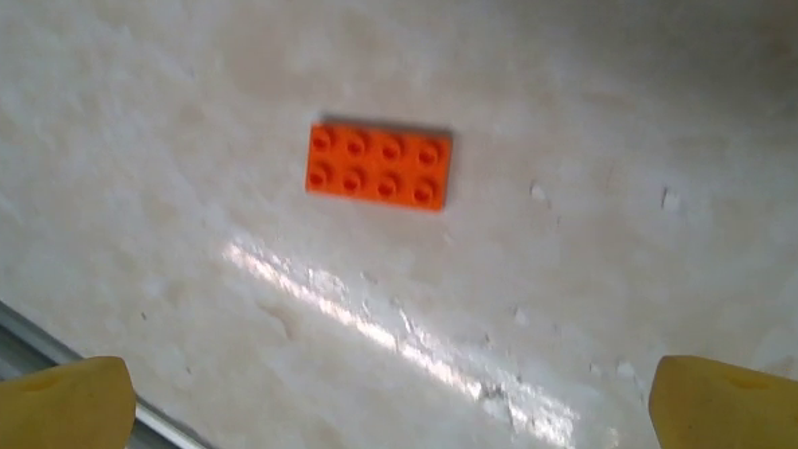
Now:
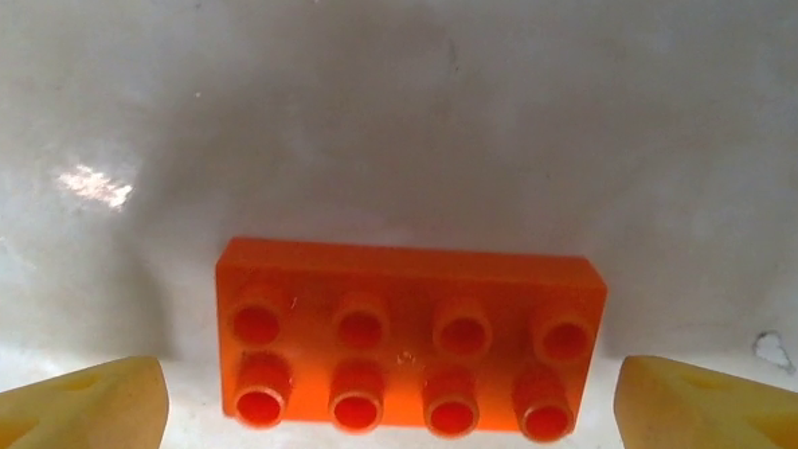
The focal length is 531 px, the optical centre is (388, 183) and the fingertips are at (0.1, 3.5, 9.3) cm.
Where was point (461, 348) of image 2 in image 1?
[390, 160]
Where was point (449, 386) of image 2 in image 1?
[385, 176]
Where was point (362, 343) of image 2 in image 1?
[355, 155]
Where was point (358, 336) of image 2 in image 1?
[353, 152]
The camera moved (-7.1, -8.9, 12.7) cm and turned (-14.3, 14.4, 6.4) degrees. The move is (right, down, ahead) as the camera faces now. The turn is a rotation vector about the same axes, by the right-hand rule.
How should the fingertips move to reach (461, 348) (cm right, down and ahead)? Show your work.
Same point in image 1: (390, 160)
Lens distortion: small
With the camera's turn undone = (390, 160) rotated by (14.3, -14.4, -6.4) degrees = (240, 27)
Disparity in y = 27 - 348 = -321 px
Pixels from centre = 27 - 183 = -156 px
Depth = (focal length × move down - pixels from centre × move ahead) / disparity = (531 × (-8.9) - (-156) × 12.7) / (-321) = (-4725.9 - (-1981.2)) / (-321) = -2744.7 / (-321) = 8.6 cm
Right of the camera = (x - centre x) × depth / focal length = (461 - 388) × 8.6 / 531 = 1.2 cm
Down from the camera = (y - centre y) × depth / focal length = (348 - 183) × 8.6 / 531 = 2.7 cm
From the fingertips = (right, down, depth) - fingertips = (1.2, 2.7, 8.6) - (0.1, 3.5, 9.3) = (1.1, -0.8, -0.7) cm
Is that point where the fingertips would close? maybe
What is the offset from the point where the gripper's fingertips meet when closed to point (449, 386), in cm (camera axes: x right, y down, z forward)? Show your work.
Same point in image 1: (385, 176)
Lens distortion: small
With the camera's turn undone = (385, 176) rotated by (14.3, -14.4, -6.4) degrees = (237, 45)
Disparity in y = 45 - 386 = -341 px
Pixels from centre = 45 - 183 = -138 px
Depth = (focal length × move down - pixels from centre × move ahead) / disparity = (531 × (-8.9) - (-138) × 12.7) / (-341) = (-4725.9 - (-1752.6)) / (-341) = -2973.3 / (-341) = 8.7 cm
Right of the camera = (x - centre x) × depth / focal length = (449 - 388) × 8.7 / 531 = 1.0 cm
Down from the camera = (y - centre y) × depth / focal length = (386 - 183) × 8.7 / 531 = 3.3 cm
From the fingertips = (right, down, depth) - fingertips = (1.0, 3.3, 8.7) - (0.1, 3.5, 9.3) = (0.9, -0.2, -0.6) cm
Is that point where the fingertips would close? yes
